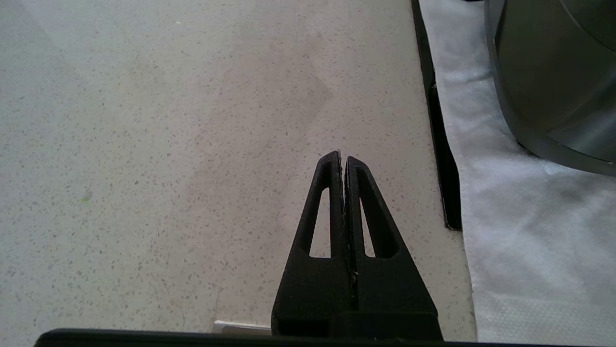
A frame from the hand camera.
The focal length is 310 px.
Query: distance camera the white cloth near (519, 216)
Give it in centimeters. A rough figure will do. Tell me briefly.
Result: Roughly 31 cm.
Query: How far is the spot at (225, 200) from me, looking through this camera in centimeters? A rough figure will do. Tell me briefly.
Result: 34 cm or so.
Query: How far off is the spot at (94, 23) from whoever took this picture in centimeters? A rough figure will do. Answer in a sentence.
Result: I'd say 49 cm.
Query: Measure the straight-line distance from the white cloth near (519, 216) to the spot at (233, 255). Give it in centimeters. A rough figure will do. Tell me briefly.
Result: About 29 cm, straight-line.
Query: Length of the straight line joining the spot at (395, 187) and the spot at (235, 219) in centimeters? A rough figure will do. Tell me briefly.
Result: approx 17 cm
